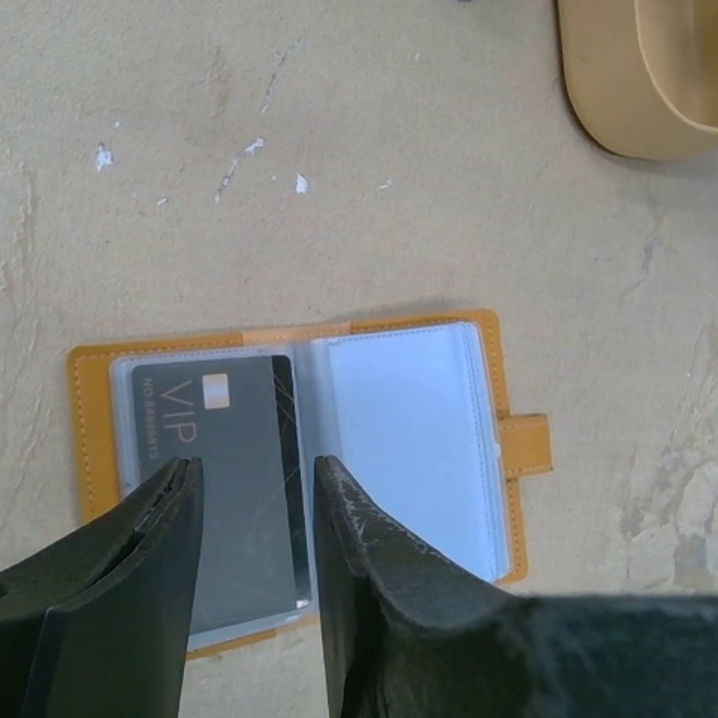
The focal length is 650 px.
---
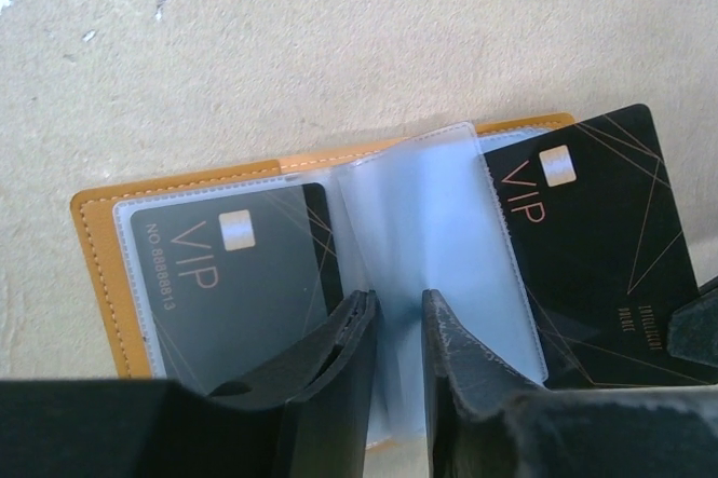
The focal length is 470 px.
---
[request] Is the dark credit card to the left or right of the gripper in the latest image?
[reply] right
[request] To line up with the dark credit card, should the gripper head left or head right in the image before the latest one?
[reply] left
